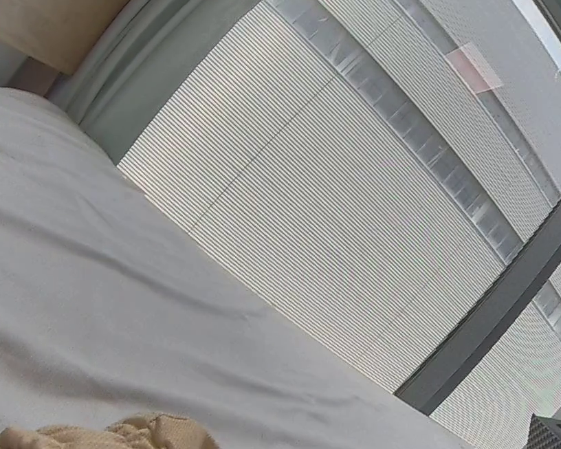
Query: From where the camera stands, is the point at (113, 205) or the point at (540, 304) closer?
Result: the point at (113, 205)
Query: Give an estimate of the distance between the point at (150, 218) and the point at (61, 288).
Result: 46.4 centimetres
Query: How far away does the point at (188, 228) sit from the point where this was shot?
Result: 111.8 centimetres
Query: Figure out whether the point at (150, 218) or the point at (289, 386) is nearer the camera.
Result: the point at (289, 386)
